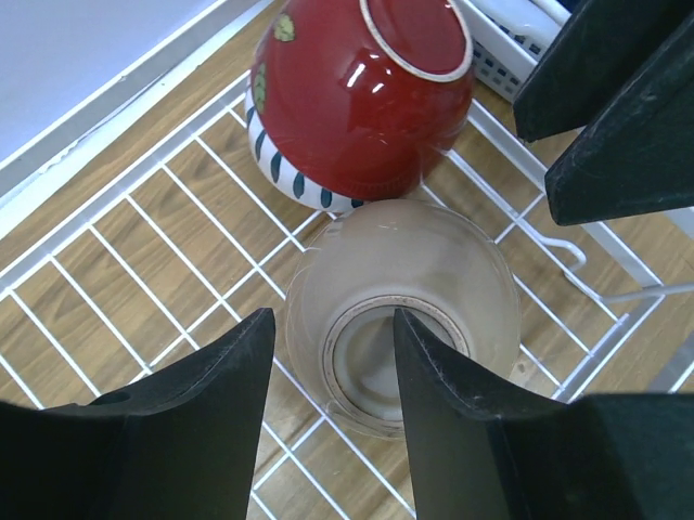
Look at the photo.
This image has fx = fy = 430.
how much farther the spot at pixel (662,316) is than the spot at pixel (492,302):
13.0 centimetres.
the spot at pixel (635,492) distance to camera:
2.9 centimetres.
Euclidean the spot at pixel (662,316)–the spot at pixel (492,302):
20.8 centimetres.
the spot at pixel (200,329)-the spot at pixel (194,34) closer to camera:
The spot at pixel (194,34).
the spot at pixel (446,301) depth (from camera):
14.8 centimetres.
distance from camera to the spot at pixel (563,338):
28.3 centimetres.
